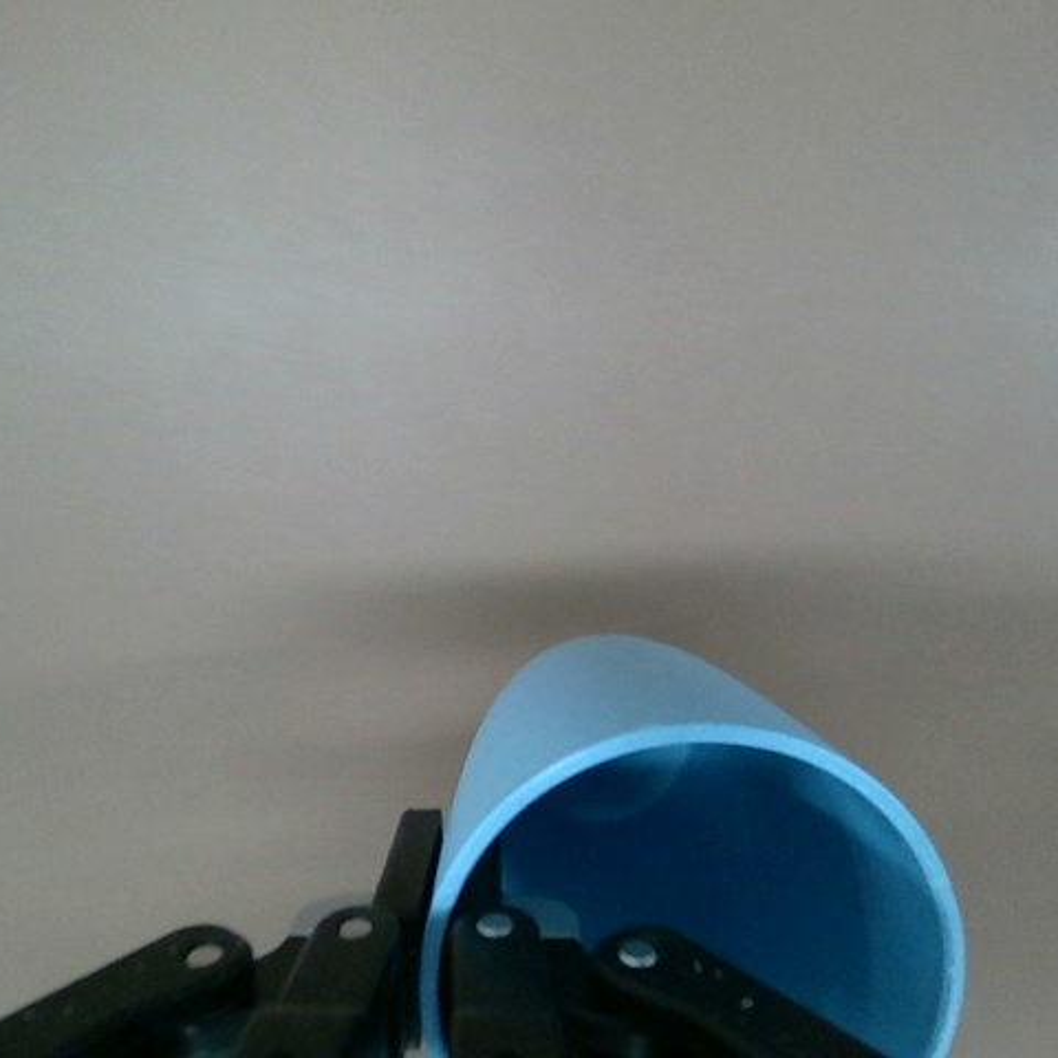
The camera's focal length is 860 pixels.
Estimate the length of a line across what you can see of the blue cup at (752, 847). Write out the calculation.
Real span ~ 7.4 cm
Endpoints: (444, 847), (933, 847)
Span in the image = 933 - 444 = 489 px
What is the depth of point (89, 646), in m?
0.33
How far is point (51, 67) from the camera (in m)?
0.30
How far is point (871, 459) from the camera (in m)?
0.34
